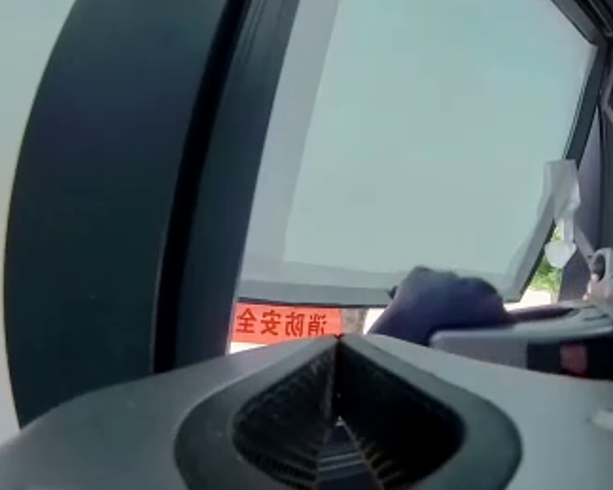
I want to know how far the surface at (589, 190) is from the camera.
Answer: 21.0in
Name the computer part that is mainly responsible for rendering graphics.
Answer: the GPU (graphics card)
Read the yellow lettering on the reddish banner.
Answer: The lettering on the banner is dark, not yellow.
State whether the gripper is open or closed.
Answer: closed
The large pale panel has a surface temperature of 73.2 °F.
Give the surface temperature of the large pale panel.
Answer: 73.2 °F
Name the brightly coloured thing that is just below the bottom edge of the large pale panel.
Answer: a red-orange banner
